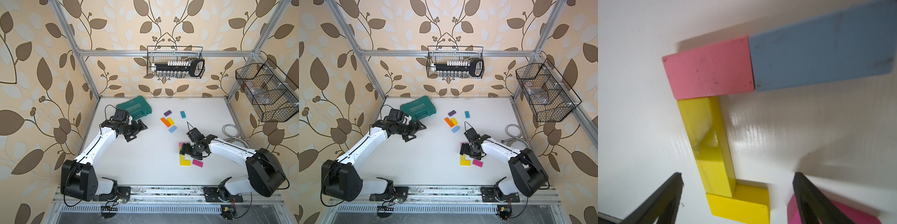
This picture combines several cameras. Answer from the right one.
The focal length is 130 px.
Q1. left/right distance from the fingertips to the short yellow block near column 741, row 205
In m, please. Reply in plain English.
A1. Relative to the jaws, the side-to-side position of the short yellow block near column 741, row 205 is 0.005 m to the right.

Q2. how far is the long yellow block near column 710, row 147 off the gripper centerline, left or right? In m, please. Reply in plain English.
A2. With respect to the gripper tips, the lateral displacement of the long yellow block near column 710, row 147 is 0.021 m to the left.

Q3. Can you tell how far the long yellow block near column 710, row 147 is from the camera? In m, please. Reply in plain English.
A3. From the viewpoint of this photo, the long yellow block near column 710, row 147 is 0.102 m away.

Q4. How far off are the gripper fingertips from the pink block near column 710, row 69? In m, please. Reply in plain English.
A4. The pink block near column 710, row 69 sits 0.078 m from the gripper's fingertips.

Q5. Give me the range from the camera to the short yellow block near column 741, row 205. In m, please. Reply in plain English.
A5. The camera's distance to the short yellow block near column 741, row 205 comes out to 0.114 m.

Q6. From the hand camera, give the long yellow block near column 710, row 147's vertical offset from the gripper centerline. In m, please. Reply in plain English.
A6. In gripper coordinates, the vertical delta from the gripper's pointing axis to the long yellow block near column 710, row 147 is 0.017 m up.

